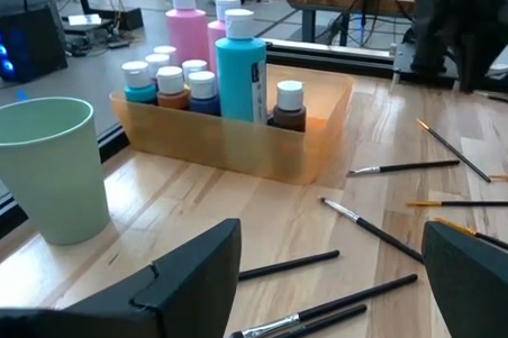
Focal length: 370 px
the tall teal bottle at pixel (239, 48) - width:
1.8 inches
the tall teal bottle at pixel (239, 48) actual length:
4.1 inches
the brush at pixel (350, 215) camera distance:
13.7 inches
